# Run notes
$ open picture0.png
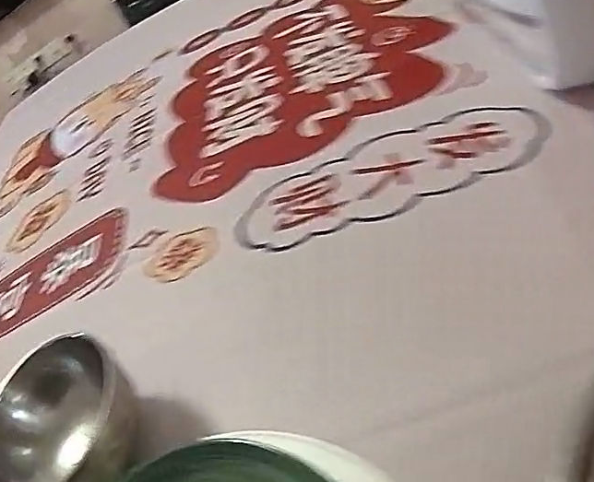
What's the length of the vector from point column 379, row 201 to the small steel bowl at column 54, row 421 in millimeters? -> approx. 239 millimeters
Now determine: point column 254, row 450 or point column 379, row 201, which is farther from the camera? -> point column 379, row 201
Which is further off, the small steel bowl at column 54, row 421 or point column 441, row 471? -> the small steel bowl at column 54, row 421
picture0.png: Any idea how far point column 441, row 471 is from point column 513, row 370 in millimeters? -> approx. 59 millimeters
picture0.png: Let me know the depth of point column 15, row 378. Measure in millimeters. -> approx. 305 millimeters
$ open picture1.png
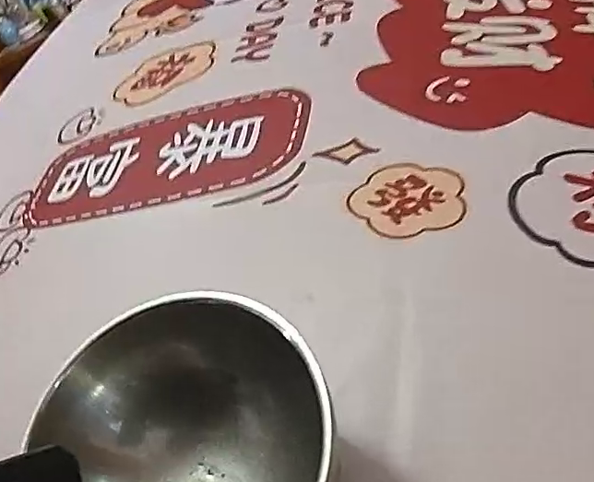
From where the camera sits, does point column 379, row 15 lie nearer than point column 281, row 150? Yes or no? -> no
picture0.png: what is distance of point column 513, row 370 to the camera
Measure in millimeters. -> approx. 241 millimeters
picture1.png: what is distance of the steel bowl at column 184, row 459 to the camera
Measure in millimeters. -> approx. 175 millimeters
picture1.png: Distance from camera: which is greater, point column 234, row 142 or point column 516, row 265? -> point column 234, row 142
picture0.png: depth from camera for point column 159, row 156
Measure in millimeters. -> approx. 539 millimeters
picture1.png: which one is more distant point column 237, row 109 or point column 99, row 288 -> point column 237, row 109
